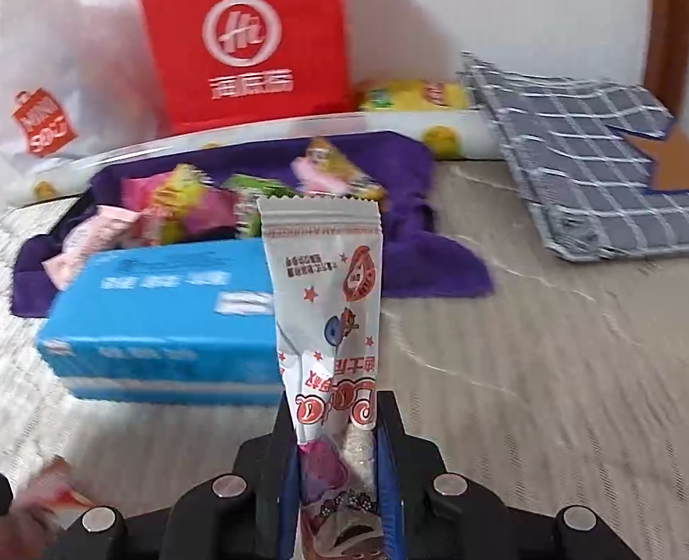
Please estimate how far pixel column 688, row 196 lies from pixel column 154, row 327.
A: 0.735 m
B: 1.163 m
C: 1.839 m
D: 0.465 m

D

Please compute the straight-line distance between pixel column 120, row 61 and pixel column 420, row 517.
A: 0.899 m
B: 0.586 m

B

the depth at pixel column 420, row 517?
A: 0.072 m
B: 0.154 m

A

